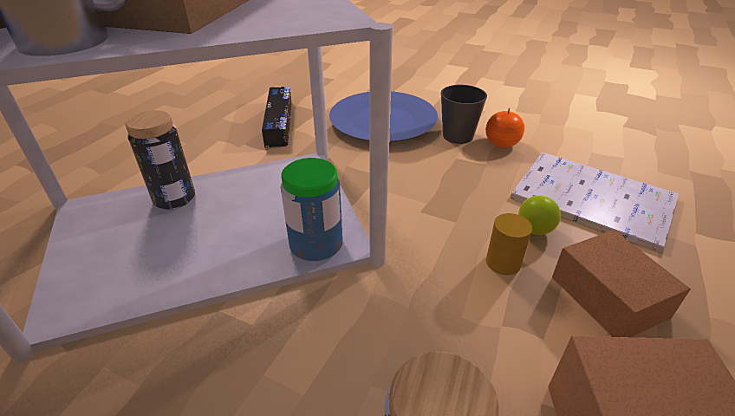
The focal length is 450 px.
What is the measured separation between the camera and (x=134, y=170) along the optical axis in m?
0.791

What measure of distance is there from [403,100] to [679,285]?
2.065 feet

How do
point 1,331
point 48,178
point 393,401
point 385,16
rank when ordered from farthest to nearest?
1. point 385,16
2. point 48,178
3. point 1,331
4. point 393,401

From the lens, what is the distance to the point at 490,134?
82.6cm

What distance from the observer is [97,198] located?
2.320 feet

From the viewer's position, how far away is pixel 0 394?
46.6cm

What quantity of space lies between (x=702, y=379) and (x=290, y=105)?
825 mm

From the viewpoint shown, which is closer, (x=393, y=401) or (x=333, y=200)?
(x=393, y=401)

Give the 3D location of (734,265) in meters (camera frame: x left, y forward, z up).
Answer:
(-0.493, 0.607, -0.077)

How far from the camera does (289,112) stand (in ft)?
3.082

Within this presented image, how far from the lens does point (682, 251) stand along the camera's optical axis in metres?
0.628

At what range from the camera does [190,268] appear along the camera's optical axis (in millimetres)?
590

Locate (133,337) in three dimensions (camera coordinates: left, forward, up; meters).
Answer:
(0.270, 0.521, -0.149)

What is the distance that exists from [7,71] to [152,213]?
1.172ft

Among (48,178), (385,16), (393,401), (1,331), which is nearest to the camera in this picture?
(393,401)

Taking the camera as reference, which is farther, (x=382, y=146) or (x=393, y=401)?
(x=382, y=146)

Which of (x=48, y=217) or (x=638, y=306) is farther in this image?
(x=48, y=217)

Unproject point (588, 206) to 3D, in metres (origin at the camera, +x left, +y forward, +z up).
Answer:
(-0.338, 0.690, 0.002)

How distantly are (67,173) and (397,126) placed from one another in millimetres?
601

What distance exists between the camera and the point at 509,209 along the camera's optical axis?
2.305ft

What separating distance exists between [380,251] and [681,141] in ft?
2.192

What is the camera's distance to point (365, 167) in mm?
795

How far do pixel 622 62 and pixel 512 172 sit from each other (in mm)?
655
